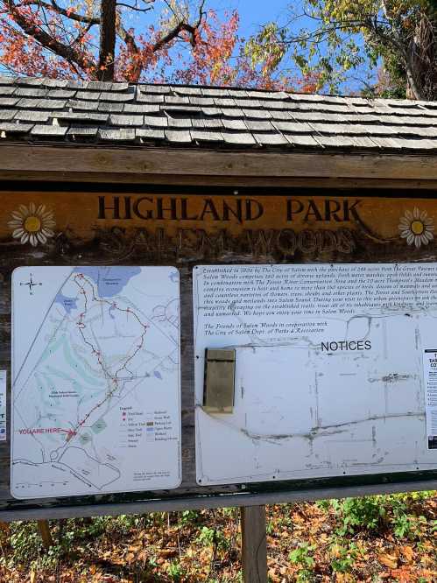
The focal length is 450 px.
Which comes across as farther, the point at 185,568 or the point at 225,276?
the point at 185,568

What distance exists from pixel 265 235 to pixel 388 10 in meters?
9.27

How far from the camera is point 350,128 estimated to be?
2.86 metres

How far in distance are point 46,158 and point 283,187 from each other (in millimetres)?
1434

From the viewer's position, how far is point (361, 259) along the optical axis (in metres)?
2.94

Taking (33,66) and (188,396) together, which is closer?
(188,396)

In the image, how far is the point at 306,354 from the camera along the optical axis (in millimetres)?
2828

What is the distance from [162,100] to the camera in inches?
123

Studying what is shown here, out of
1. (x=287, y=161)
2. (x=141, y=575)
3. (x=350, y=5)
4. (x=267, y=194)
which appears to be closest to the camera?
(x=287, y=161)

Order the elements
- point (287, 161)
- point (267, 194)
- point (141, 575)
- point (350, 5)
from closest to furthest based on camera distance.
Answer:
point (287, 161) < point (267, 194) < point (141, 575) < point (350, 5)

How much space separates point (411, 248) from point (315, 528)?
3.60 metres

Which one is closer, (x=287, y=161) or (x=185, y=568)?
(x=287, y=161)

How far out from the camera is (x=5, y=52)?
10125mm

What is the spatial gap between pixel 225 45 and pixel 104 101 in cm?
1026

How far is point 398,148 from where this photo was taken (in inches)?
101

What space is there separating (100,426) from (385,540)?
12.1 feet

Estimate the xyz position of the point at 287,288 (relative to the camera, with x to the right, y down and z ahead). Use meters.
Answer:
(0.44, -0.02, 2.84)

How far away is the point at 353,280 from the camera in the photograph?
2.91 m

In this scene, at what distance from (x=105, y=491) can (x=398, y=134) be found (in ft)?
9.20

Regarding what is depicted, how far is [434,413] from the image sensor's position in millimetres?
2922

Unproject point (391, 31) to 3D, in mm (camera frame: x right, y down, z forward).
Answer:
(3813, -5739, 9938)

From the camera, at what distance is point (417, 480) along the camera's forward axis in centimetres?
287

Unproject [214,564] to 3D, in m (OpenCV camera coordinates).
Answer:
(-0.04, 2.66, 4.39)
